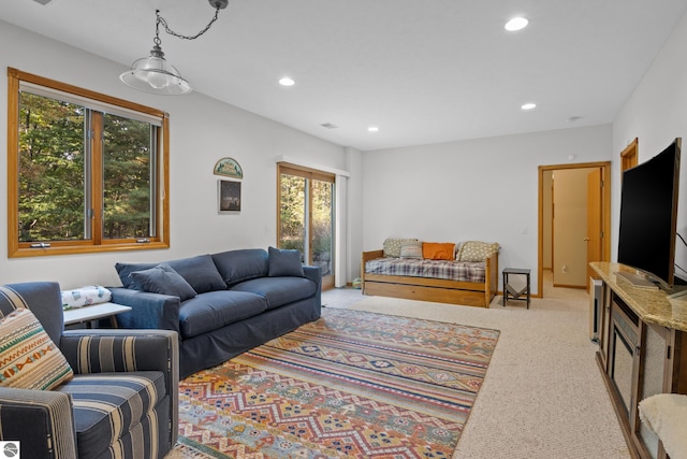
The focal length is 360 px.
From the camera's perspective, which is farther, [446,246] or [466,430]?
[446,246]

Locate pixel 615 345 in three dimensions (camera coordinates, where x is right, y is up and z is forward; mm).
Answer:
(1800, -767, 2396)

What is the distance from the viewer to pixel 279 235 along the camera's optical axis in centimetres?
516

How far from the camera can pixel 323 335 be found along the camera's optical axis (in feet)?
12.3

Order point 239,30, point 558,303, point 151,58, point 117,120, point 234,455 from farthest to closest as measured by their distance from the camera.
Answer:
point 558,303
point 117,120
point 239,30
point 151,58
point 234,455

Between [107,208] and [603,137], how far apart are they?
6249mm

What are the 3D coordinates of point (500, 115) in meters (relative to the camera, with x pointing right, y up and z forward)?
(2.04, 1.48, 4.71)

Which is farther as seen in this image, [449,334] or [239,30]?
[449,334]

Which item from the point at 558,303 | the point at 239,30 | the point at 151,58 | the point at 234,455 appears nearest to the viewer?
the point at 234,455

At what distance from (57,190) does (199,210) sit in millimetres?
1293

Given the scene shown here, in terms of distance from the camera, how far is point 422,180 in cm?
649

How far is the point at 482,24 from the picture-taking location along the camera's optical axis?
2535 mm

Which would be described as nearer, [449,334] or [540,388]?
[540,388]

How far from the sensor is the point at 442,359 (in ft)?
10.3

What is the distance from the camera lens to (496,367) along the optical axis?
9.71ft

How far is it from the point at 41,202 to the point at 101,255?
585 mm

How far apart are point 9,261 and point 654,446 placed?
388 cm

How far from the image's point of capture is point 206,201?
4.05 meters

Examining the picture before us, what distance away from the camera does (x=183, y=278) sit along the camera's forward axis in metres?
3.22

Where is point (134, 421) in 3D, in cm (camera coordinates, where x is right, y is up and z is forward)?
(-90, -83, 157)

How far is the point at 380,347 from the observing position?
3.42 m

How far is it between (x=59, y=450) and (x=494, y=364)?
9.42ft

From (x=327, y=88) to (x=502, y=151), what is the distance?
3.42 meters
